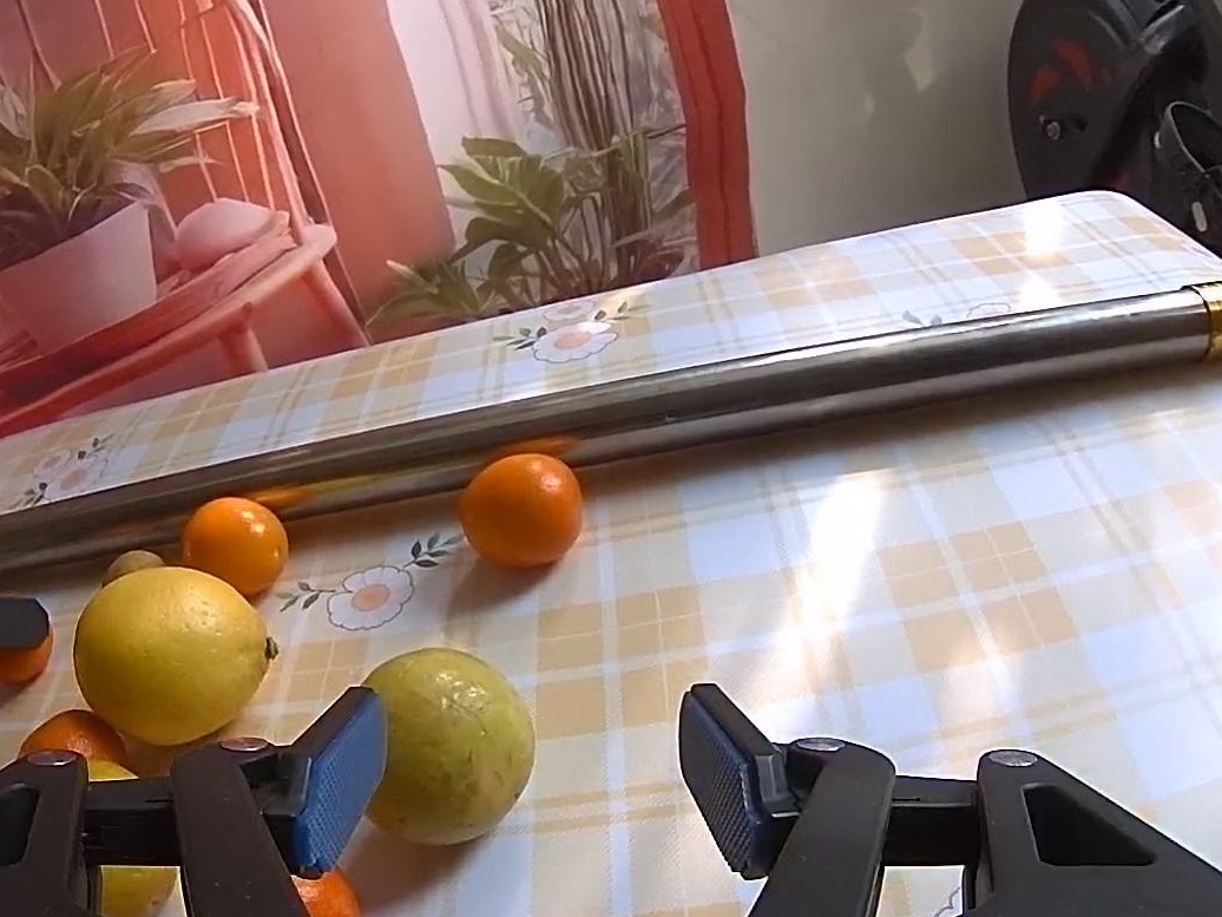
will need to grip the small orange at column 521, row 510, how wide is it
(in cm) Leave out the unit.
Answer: 4.0
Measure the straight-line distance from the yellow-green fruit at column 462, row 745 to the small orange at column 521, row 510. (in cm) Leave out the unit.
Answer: 9.6
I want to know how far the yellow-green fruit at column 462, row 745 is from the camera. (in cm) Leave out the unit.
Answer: 19.3
